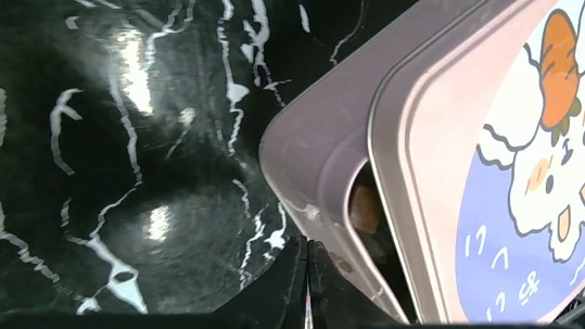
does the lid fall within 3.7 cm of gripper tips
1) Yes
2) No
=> 2
